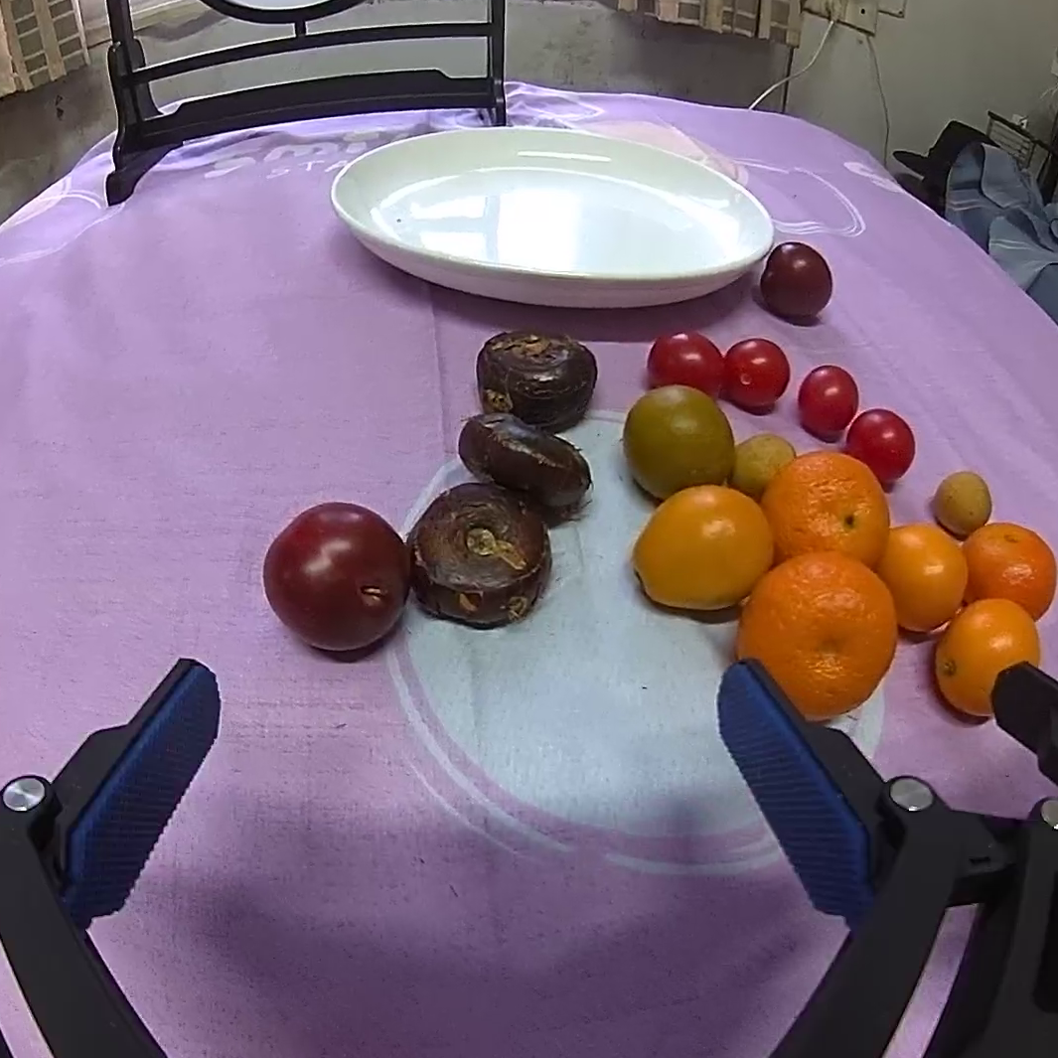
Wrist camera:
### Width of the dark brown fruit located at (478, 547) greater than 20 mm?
Yes.

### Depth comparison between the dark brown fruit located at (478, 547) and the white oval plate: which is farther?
The white oval plate.

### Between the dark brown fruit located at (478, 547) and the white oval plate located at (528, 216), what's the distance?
255 mm.

